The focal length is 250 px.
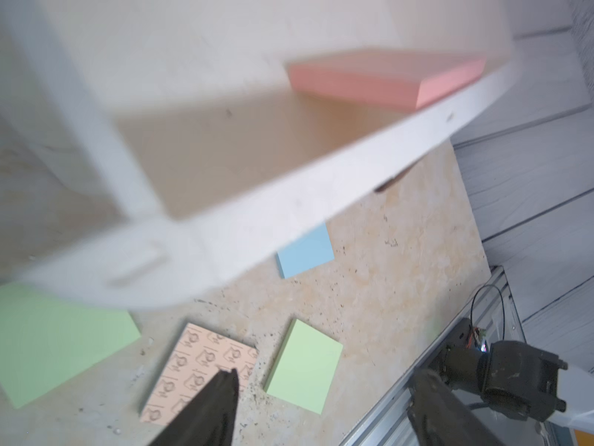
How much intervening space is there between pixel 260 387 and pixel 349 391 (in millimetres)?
125

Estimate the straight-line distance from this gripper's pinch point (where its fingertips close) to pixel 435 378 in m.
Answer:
0.042

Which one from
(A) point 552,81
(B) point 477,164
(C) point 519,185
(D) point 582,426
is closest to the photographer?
(D) point 582,426

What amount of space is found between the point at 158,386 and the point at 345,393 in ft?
0.711

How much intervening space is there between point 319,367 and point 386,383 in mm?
131

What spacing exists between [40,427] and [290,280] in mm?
221

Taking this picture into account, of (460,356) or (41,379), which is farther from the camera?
(460,356)

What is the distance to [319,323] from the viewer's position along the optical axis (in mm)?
310

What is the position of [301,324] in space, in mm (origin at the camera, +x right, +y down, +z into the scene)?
(6, 112, 288)

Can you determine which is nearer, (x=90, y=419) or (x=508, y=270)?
(x=90, y=419)

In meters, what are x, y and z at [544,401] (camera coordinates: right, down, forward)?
(0.299, 0.201, 0.266)

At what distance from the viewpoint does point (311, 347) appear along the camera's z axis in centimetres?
28.8

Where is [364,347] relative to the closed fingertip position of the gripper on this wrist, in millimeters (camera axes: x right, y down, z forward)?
(88, 109, 244)

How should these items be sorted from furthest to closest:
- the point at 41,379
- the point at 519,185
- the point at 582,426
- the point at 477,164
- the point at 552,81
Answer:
1. the point at 477,164
2. the point at 519,185
3. the point at 552,81
4. the point at 582,426
5. the point at 41,379

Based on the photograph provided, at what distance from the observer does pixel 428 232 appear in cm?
45.2

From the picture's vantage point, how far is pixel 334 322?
320 mm

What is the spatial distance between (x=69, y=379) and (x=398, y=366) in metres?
0.379

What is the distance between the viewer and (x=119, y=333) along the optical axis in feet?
0.705

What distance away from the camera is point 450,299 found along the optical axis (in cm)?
45.5

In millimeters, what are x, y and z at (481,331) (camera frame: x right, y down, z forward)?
(362, 199, 451)

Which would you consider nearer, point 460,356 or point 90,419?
point 90,419

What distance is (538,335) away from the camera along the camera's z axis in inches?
21.23

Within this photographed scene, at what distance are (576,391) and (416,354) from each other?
0.185 metres

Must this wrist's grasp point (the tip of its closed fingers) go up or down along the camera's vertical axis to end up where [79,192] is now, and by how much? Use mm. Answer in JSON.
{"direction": "up", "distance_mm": 78}

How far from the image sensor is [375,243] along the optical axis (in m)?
0.380

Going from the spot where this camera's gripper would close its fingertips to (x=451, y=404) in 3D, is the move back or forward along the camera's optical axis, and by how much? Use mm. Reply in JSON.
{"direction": "back", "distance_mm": 27}

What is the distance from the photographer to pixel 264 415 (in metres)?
0.259
